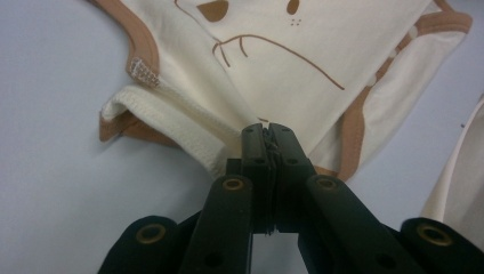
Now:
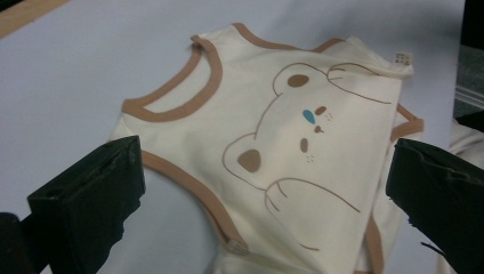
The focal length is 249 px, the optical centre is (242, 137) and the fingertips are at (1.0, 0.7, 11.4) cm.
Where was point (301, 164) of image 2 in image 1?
[282, 26]
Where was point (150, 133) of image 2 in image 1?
out of view
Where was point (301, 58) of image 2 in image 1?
out of view
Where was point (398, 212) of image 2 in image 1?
[400, 112]
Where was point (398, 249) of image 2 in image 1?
[384, 158]
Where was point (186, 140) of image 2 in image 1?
out of view
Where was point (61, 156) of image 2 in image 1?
out of view
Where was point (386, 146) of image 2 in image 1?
[408, 29]
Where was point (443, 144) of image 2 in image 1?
out of view
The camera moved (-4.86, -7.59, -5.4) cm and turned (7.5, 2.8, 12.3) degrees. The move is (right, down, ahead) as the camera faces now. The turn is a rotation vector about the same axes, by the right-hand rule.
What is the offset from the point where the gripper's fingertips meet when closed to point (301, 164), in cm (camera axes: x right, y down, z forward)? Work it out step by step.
In image 1: (282, 26)
Lens distortion: small
With the camera's turn undone = (282, 26) rotated by (-7.5, -2.8, -12.3) degrees = (248, 59)
Parallax in y = 59 - 164 = -105 px
Pixels from centre = 59 - 137 = -78 px
Depth = (focal length * move down - pixels from centre * move ahead) / parallax = (249 * (-7.59) - (-78) * (-5.4)) / (-105) = (-1889.91 - 421.2) / (-105) = -2311.11 / (-105) = 22.0 cm
Right of the camera = (x - centre x) * depth / focal length = (301 - 242) * 22.0 / 249 = 5.2 cm
Down from the camera = (y - centre y) * depth / focal length = (164 - 137) * 22.0 / 249 = 2.4 cm
From the fingertips = (right, down, depth) - fingertips = (5.2, 2.4, 22.0) - (1.0, 0.7, 11.4) = (4.2, 1.7, 10.6) cm
If I closed now, would that point be between the fingertips? no
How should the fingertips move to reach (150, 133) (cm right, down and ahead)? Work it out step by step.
In image 1: out of view, so can't triangulate
Depth by eye ≈ 23.1 cm
Right of the camera = (x - centre x) * depth / focal length = (150 - 242) * 23.1 / 249 = -8.5 cm
Down from the camera = (y - centre y) * depth / focal length = (133 - 137) * 23.1 / 249 = -0.4 cm
From the fingertips = (right, down, depth) - fingertips = (-8.5, -0.4, 23.1) - (1.0, 0.7, 11.4) = (-9.5, -1.1, 11.7) cm
If I closed now, would that point be between the fingertips? no
